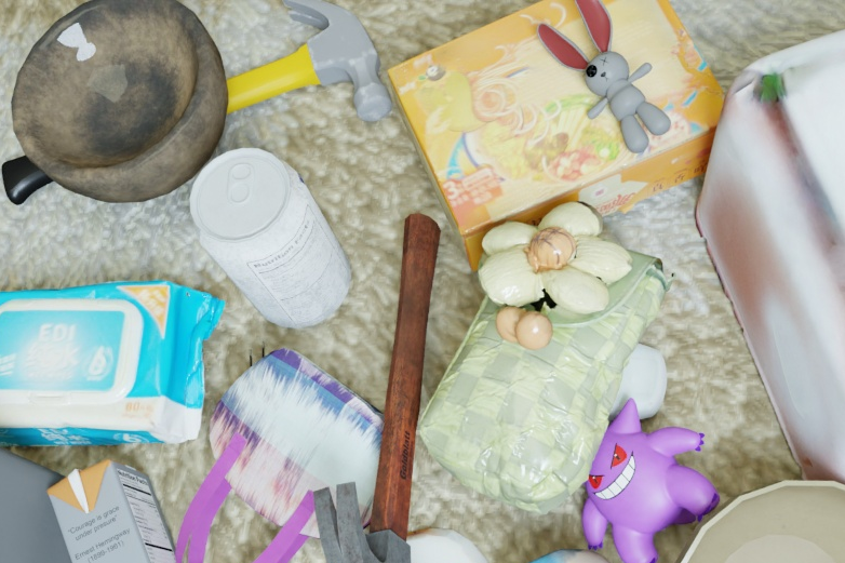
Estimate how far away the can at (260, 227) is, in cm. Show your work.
Opposite edges: (213, 158), (326, 320)
True span ≈ 13.5 cm
Span in pixels = √((326 - 213)² + (320 - 158)²) = 198 px
Focal length ≈ 990 px
Distance from the camera = focal length × true span / span in pixels = 990 × 13.5 / 198 = 67.5 cm
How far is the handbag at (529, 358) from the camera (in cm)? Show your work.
Opposite edges: (592, 208), (488, 496)
True span ≈ 18.4 cm
Span in pixels = √((592 - 488)² + (496 - 208)²) = 306 px
Distance from the camera = focal length × true span / span in pixels = 990 × 18.4 / 306 = 59.5 cm
